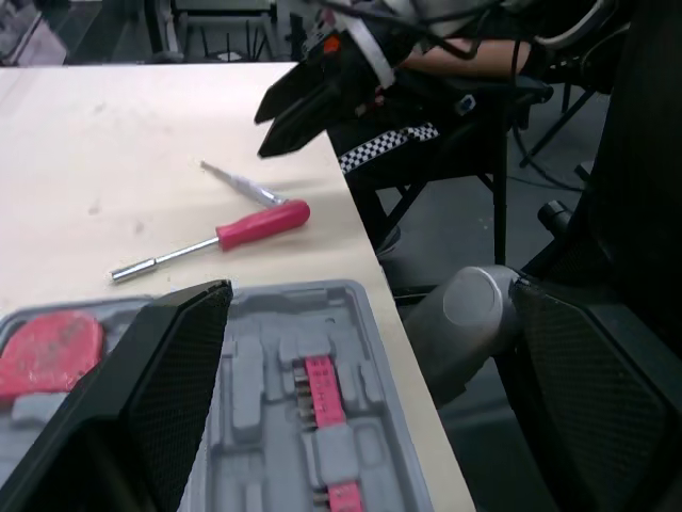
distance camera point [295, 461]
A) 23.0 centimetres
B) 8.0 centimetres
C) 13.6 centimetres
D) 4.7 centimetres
A
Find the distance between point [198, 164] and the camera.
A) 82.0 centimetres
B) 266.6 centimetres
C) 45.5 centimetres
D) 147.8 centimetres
C
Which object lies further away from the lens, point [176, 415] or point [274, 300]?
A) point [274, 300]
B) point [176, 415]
A
